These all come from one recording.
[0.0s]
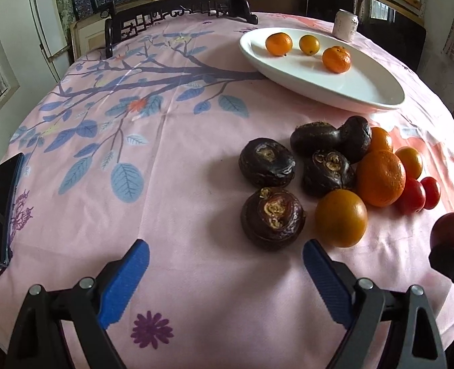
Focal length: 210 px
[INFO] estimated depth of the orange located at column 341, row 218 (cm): 11
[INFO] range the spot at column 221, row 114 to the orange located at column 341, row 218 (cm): 15
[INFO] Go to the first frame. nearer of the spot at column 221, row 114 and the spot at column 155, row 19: spot at column 221, row 114
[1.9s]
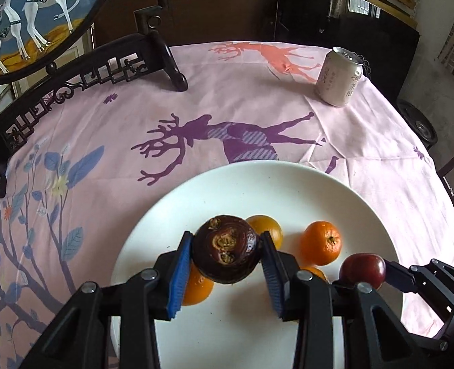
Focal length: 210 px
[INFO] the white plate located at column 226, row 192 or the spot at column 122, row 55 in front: white plate located at column 226, row 192
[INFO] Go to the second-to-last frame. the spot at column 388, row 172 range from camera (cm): 12
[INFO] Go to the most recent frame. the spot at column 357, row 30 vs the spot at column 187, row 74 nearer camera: spot at column 187, row 74
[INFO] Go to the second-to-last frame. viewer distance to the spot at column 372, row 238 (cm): 12
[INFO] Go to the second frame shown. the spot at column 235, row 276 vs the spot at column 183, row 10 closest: spot at column 235, row 276
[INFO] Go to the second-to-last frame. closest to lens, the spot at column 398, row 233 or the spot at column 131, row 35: spot at column 398, row 233
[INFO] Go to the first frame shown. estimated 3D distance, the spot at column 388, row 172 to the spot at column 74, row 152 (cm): 29
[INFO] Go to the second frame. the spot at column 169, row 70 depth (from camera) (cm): 28
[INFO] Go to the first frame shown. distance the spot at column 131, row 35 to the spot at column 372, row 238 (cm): 61
